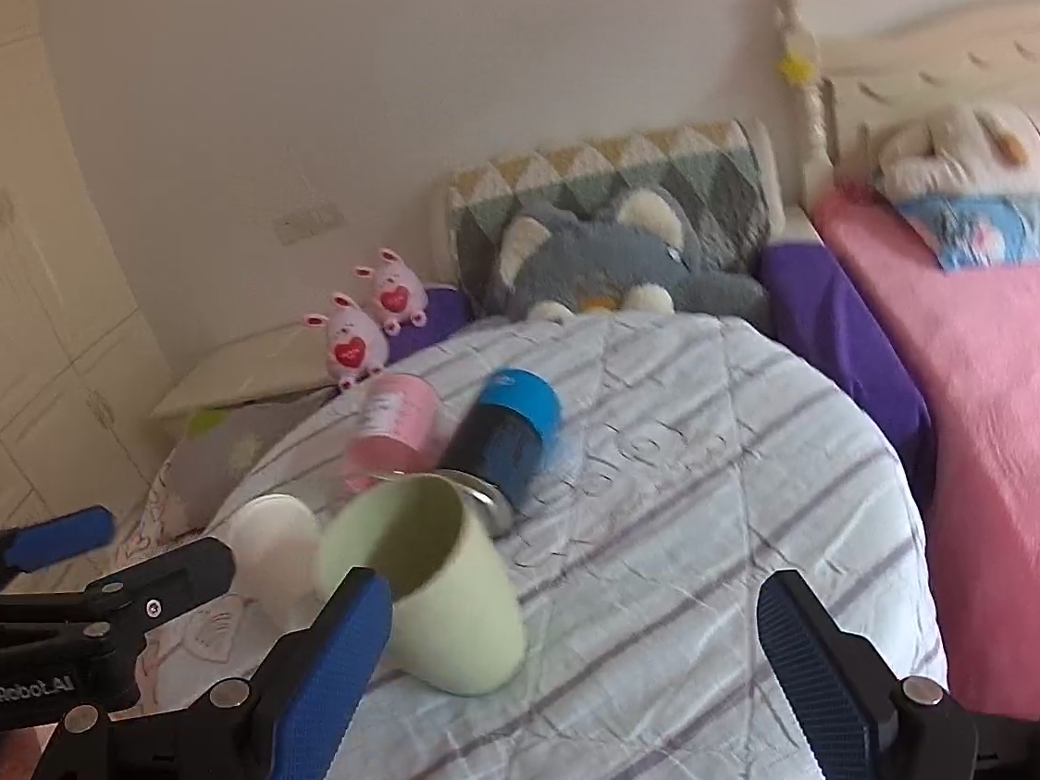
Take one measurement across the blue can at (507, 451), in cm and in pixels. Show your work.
Actual size ≈ 5.9 cm
Opposite edges: (458, 427), (539, 467)
Size in pixels = √((539 − 458)² + (467 − 427)²) = 90 px
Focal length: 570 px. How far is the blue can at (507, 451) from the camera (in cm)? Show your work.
Distance from the camera = focal length × actual size ÷ size in pixels = 570 × 5.9 ÷ 90 = 37.4 cm
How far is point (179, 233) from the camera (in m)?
1.486
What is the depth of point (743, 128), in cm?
104.3
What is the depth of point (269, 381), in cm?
134.0
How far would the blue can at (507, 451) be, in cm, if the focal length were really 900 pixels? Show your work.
Distance from the camera = focal length × actual size ÷ size in pixels = 900 × 5.9 ÷ 90 = 59.0 cm
